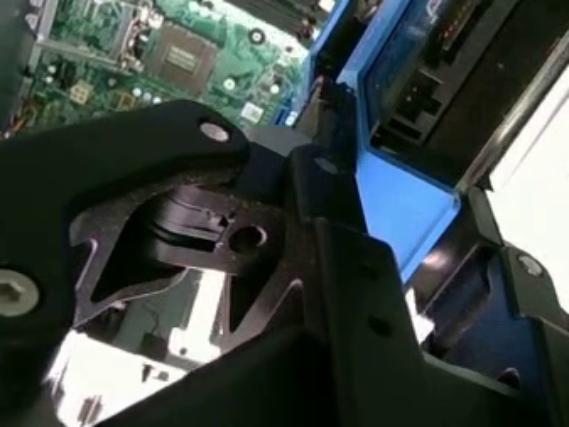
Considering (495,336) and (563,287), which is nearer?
(495,336)

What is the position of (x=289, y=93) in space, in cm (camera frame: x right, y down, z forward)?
(0.4, -8.3, 46.3)

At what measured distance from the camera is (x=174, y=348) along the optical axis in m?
0.420

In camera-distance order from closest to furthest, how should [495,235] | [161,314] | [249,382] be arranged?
[249,382] → [495,235] → [161,314]

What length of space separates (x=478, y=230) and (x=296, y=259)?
1.83 inches

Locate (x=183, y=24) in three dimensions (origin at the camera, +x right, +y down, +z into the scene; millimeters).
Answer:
(-66, -124, 446)

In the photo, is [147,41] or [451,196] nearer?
[451,196]

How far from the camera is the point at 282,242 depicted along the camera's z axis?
112 mm

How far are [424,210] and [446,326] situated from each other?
2.5 centimetres

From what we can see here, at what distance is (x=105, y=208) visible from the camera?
0.292 ft

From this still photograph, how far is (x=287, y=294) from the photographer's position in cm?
9.8

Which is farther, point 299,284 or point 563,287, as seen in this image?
point 563,287

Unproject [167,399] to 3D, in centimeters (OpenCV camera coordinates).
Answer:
(-1.2, 1.9, 7.1)

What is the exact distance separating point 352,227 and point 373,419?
0.127ft

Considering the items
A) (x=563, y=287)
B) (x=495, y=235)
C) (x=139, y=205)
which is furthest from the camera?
(x=563, y=287)

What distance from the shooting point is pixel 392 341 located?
0.262ft

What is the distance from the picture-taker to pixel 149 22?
44.6 cm

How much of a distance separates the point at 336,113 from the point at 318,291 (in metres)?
0.070

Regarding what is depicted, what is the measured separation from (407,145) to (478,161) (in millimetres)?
15

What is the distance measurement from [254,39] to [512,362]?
379mm

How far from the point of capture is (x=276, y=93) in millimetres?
465

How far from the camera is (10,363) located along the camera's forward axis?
0.217 feet

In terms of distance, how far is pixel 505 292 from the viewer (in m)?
0.112
